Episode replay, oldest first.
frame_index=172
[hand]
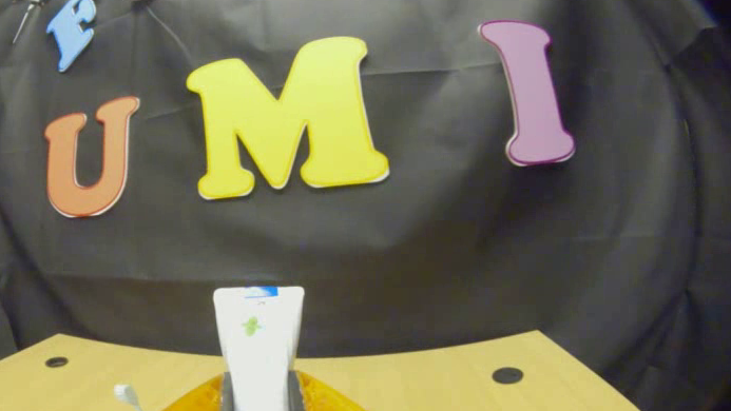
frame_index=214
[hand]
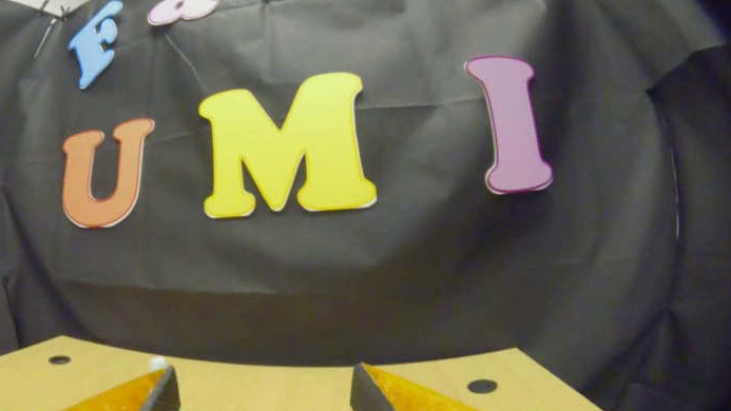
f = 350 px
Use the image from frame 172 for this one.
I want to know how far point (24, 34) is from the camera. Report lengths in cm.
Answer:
60.2 centimetres
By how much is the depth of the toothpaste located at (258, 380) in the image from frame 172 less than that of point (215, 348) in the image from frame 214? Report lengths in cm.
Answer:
48.5 centimetres
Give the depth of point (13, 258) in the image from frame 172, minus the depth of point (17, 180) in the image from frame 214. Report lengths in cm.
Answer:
-8.5 centimetres
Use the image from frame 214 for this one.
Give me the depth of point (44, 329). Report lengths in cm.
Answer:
60.1 centimetres
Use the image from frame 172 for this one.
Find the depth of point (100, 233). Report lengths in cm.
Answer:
58.4 centimetres
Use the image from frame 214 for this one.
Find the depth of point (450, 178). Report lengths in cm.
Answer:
62.3 centimetres
